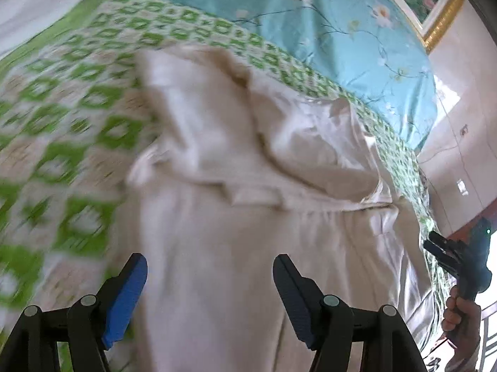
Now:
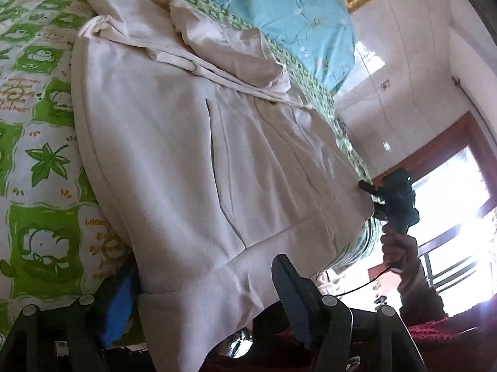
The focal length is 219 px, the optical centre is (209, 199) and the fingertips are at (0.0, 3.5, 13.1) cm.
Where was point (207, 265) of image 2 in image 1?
out of view
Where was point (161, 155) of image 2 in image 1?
[220, 368]
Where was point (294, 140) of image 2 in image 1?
[376, 268]
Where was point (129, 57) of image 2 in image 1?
[200, 206]
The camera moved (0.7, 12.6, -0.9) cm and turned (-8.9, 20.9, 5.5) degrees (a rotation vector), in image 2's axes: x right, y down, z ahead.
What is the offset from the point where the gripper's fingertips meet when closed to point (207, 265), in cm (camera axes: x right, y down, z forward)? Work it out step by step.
In image 1: out of view, so can't triangulate
Estimated depth ≈ 11.9 cm
Right of the camera = (x − centre x) × depth / focal length = (207 − 209) × 11.9 / 219 = -0.1 cm
Down from the camera = (y − centre y) × depth / focal length = (265 − 199) × 11.9 / 219 = 3.6 cm
Offset = (right, down, depth) − fingertips = (-0.1, 3.6, 11.9) − (0.0, 3.5, 13.1) = (-0.1, 0.1, -1.2) cm
Would closing now pinch that exact spot? yes
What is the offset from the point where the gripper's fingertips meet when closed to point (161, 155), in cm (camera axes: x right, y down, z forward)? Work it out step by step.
In image 1: (220, 368)
Lens distortion: too large to triangulate
Estimated depth ≈ 13.8 cm
Right of the camera = (x − centre x) × depth / focal length = (161 − 209) × 13.8 / 219 = -3.0 cm
Down from the camera = (y − centre y) × depth / focal length = (155 − 199) × 13.8 / 219 = -2.8 cm
Offset = (right, down, depth) − fingertips = (-3.0, -2.8, 13.8) − (0.0, 3.5, 13.1) = (-3.0, -6.3, 0.7) cm
Would closing now pinch that exact spot? no
